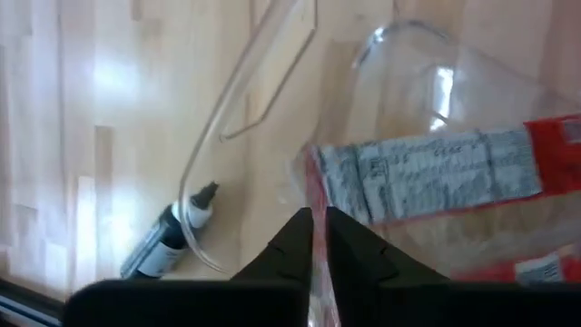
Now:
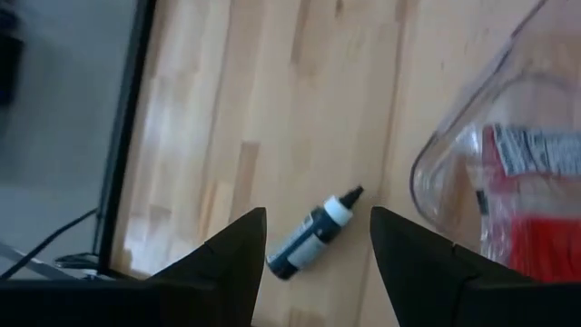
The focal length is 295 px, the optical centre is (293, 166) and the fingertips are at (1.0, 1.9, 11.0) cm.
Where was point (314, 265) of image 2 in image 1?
[176, 269]
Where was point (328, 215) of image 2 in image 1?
[175, 219]
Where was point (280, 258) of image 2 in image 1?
[132, 269]
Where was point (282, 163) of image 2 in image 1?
[139, 150]
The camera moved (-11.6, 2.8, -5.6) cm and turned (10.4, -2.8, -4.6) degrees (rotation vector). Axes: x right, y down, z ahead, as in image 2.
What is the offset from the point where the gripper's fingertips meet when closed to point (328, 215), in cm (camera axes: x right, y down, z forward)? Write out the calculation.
Match in image 1: (175, 219)
Lens distortion: small
Corrected for the turn = (175, 219) rotated by (-10.4, 2.8, 4.6) degrees = (180, 266)
Disparity in x = 180 - 328 = -148 px
Pixels from centre = 180 - 293 = -113 px
Depth = (focal length · move right - pixels from centre · move ahead) / disparity = (295 · (-11.6) - (-113) · (-5.6)) / (-148) = (-3422 - 632.8) / (-148) = -4054.8 / (-148) = 27.4 cm
Right of the camera = (x - centre x) · depth / focal length = (328 - 293) · 27.4 / 295 = 3.3 cm
Down from the camera = (y - centre y) · depth / focal length = (215 - 166) · 27.4 / 295 = 4.6 cm
From the fingertips = (right, down, depth) - fingertips = (3.3, 4.6, 27.4) - (1.0, 1.9, 11.0) = (2.3, 2.7, 16.4) cm
Between the fingers? no
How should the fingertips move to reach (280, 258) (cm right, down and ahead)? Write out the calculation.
Match in image 1: (132, 269)
Lens distortion: small
Corrected for the turn = (132, 269) rotated by (-10.4, 2.8, 4.6) degrees = (128, 316)
Disparity in x = 128 - 280 = -152 px
Pixels from centre = 128 - 293 = -165 px
Depth = (focal length · move right - pixels from centre · move ahead) / disparity = (295 · (-11.6) - (-165) · (-5.6)) / (-152) = (-3422 - 924) / (-152) = -4346 / (-152) = 28.6 cm
Right of the camera = (x - centre x) · depth / focal length = (280 - 293) · 28.6 / 295 = -1.3 cm
Down from the camera = (y - centre y) · depth / focal length = (258 - 166) · 28.6 / 295 = 8.9 cm
From the fingertips = (right, down, depth) - fingertips = (-1.3, 8.9, 28.6) - (1.0, 1.9, 11.0) = (-2.3, 7.0, 17.6) cm
Between the fingers? no
